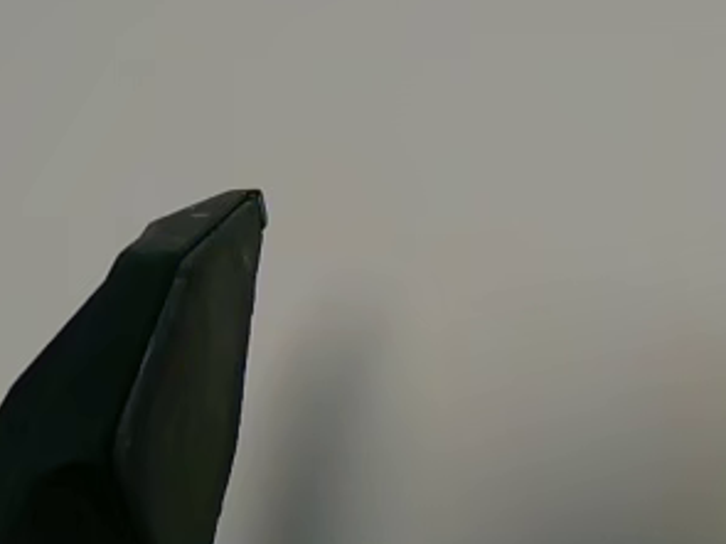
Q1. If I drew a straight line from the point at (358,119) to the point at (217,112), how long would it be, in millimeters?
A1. 34 mm

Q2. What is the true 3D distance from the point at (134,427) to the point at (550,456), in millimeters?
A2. 82 mm

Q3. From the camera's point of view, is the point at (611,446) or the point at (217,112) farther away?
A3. the point at (217,112)

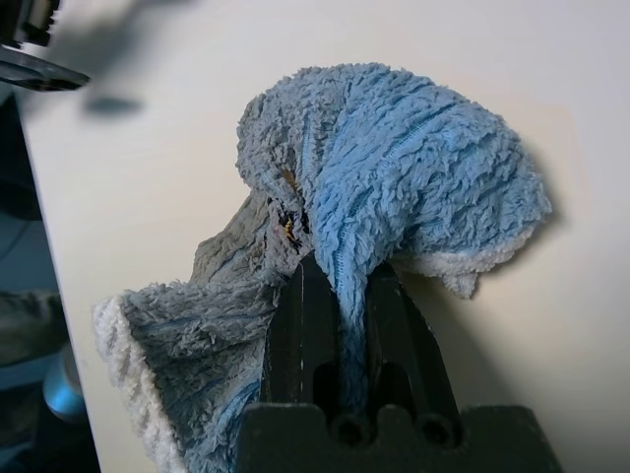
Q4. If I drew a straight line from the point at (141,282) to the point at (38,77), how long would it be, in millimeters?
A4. 160 mm

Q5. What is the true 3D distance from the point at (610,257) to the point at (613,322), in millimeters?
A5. 17 mm

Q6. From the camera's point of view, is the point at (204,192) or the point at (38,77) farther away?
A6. the point at (38,77)

